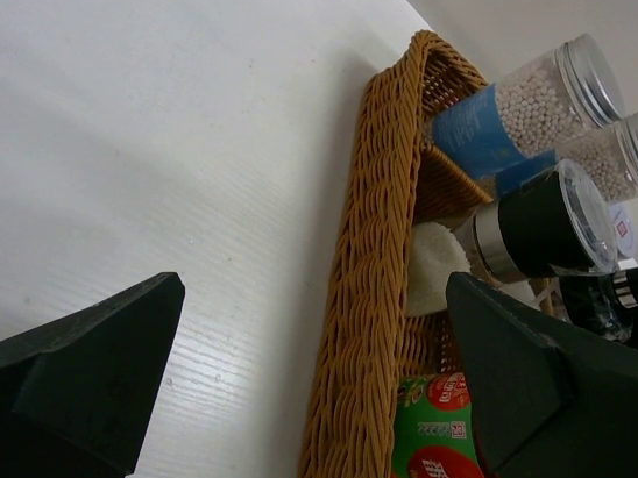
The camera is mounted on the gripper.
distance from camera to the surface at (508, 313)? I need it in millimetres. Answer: approx. 102 mm
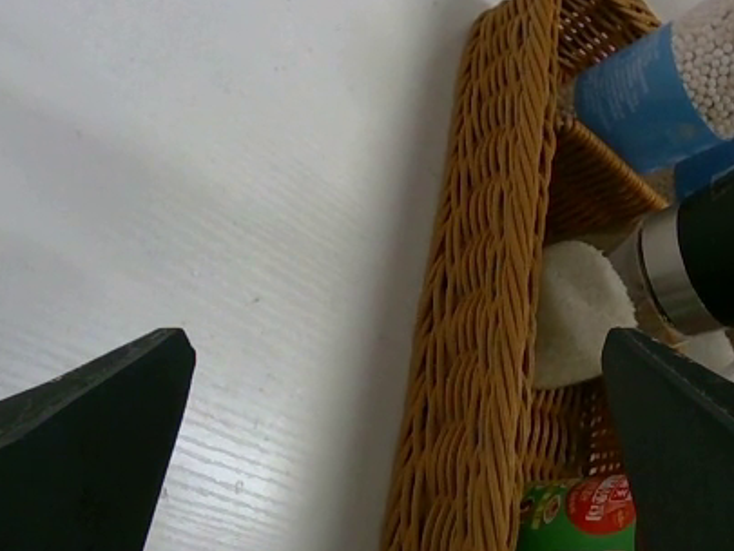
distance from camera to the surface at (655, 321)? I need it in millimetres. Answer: approx. 253 mm
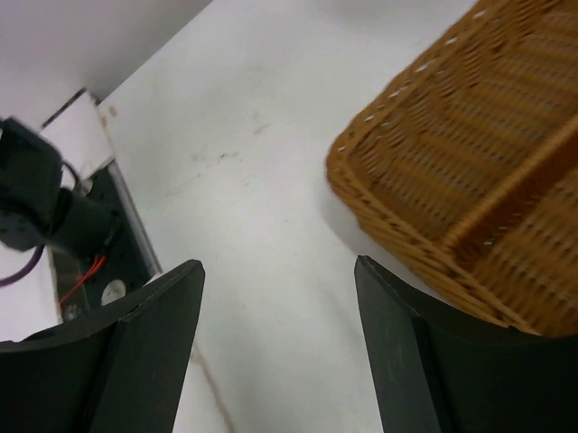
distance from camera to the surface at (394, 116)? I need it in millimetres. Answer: approx. 248 mm
